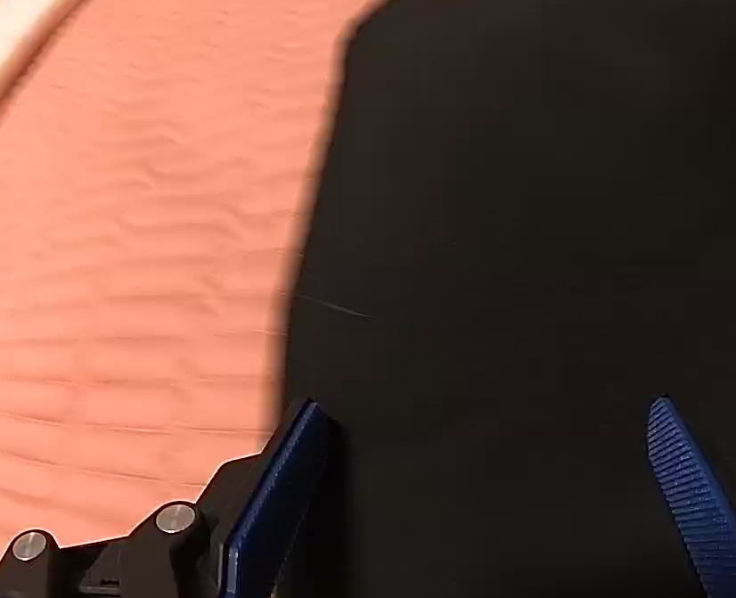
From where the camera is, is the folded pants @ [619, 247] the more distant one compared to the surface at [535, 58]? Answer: Nope.
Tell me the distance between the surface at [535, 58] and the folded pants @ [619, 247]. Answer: 3.2 inches.
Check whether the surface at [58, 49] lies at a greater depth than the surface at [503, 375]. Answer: Yep.
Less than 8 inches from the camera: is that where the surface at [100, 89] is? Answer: Nope.
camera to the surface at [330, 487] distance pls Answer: 5.1 inches.
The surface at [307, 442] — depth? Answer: 4.6 inches.
